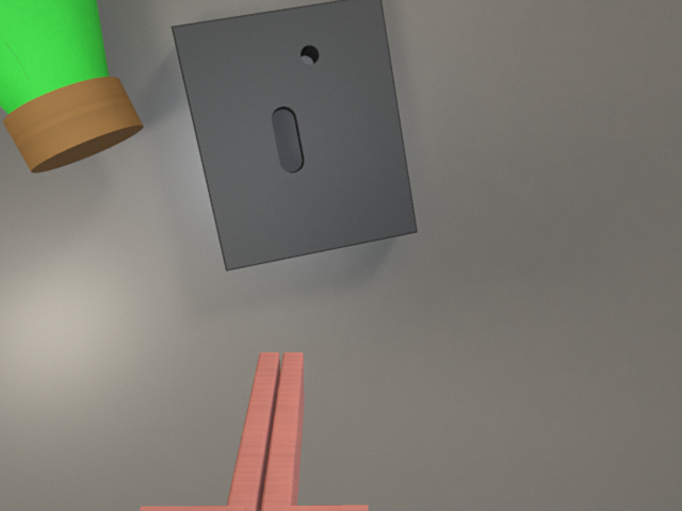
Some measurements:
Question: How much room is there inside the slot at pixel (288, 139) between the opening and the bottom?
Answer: 10 millimeters

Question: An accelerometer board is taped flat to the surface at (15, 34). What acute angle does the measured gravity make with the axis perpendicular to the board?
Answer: 20°

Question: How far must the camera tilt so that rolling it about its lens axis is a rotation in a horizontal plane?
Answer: 13°

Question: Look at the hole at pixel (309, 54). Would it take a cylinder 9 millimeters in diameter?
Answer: no

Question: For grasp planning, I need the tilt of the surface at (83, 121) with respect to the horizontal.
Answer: 21°

